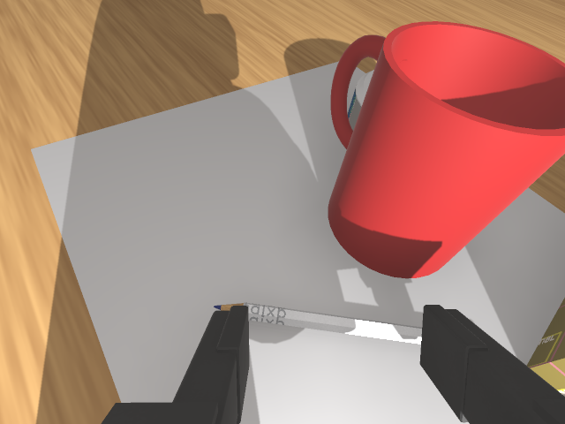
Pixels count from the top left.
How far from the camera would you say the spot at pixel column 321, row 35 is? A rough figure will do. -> 331 millimetres
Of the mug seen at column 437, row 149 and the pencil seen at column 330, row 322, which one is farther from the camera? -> the pencil
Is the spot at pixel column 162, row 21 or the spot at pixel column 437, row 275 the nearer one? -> the spot at pixel column 437, row 275
